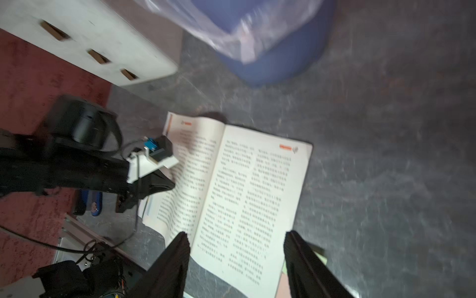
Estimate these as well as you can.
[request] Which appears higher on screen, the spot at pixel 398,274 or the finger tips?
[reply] the finger tips
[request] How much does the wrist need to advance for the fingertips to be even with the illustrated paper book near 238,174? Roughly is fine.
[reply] 0.21 meters
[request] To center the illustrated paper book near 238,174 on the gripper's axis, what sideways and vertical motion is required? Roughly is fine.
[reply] right 0.01 meters, down 0.10 meters
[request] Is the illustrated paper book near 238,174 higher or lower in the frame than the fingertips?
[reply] higher
